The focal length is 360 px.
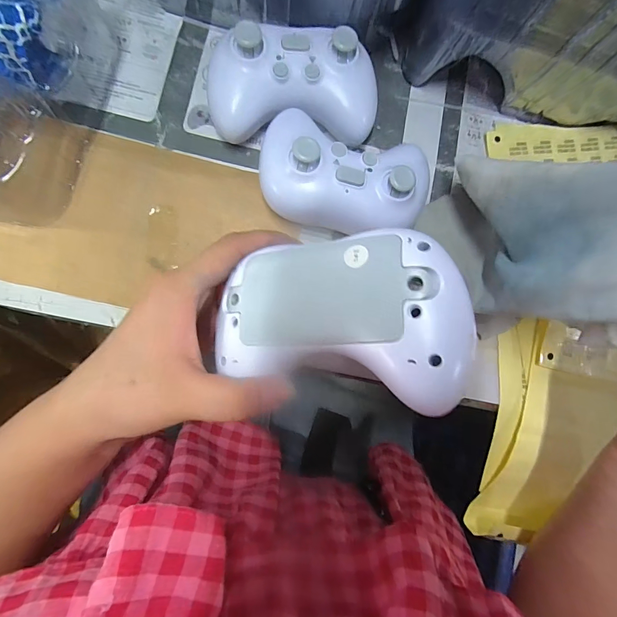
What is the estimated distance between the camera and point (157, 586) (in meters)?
0.134

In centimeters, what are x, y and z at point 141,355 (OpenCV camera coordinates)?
(-7.2, 2.0, 15.4)

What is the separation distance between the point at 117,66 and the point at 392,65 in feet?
0.665

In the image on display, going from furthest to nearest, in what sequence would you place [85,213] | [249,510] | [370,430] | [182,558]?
[370,430] > [85,213] > [249,510] > [182,558]

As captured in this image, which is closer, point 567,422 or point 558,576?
point 558,576

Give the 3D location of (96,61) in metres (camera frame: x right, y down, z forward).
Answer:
(-0.147, -0.171, 0.248)

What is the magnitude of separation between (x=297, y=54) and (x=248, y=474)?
279 mm

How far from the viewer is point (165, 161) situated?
0.244 metres

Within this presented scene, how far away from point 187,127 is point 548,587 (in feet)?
1.225

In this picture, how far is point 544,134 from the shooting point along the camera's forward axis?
279mm

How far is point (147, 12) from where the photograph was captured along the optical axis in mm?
260

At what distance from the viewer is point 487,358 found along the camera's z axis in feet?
0.834

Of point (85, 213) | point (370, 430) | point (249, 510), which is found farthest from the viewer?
point (370, 430)

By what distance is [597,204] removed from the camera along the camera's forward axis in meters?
0.166

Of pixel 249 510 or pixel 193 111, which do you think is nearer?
pixel 249 510

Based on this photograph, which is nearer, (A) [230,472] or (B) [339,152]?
(B) [339,152]

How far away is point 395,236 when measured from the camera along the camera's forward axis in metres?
0.136

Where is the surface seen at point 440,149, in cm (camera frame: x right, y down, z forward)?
(10.1, -12.1, 27.4)

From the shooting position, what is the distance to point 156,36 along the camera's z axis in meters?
0.257

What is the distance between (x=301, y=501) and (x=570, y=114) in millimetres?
349

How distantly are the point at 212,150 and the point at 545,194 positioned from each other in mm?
208

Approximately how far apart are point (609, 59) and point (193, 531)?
34.0 centimetres

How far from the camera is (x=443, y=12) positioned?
224 millimetres
